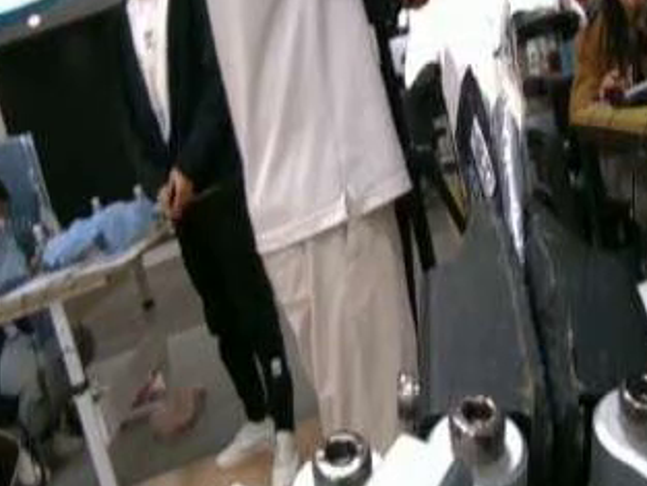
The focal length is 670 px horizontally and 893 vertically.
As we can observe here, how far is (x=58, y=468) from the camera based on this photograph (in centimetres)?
340.3

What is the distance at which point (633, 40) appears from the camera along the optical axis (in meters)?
2.231

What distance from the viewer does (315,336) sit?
1.258 meters

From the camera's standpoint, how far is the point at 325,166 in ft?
3.834

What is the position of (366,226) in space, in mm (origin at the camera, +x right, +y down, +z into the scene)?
(81, -23, 1202)

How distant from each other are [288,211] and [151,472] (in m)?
2.122

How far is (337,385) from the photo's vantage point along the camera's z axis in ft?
4.148

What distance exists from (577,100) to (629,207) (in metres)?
0.348

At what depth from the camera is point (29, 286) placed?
105.85 inches

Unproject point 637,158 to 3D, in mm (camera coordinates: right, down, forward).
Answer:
(1046, -214, 2089)

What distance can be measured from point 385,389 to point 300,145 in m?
0.372

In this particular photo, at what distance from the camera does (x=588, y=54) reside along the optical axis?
2.313 m

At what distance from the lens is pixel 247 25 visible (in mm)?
1151

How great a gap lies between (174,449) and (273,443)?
583 millimetres

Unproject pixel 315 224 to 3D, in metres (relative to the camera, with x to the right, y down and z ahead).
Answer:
(-0.010, -0.025, 1.189)

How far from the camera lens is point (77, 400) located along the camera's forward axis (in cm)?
272.1
